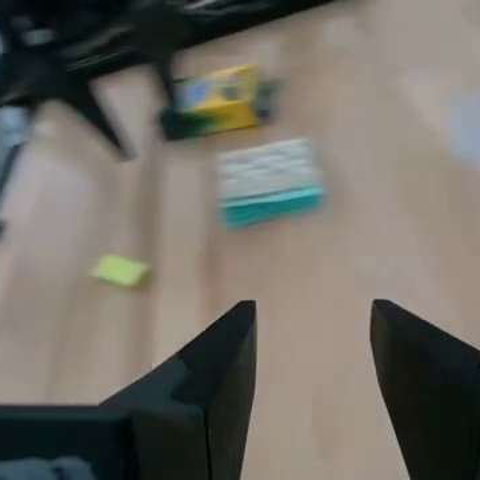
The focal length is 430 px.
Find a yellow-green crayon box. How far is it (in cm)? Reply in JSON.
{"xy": [220, 94], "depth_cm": 41.3}
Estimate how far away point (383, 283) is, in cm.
27.2
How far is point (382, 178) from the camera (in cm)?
33.0
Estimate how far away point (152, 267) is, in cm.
33.1
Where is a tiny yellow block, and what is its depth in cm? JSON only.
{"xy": [119, 271], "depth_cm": 32.8}
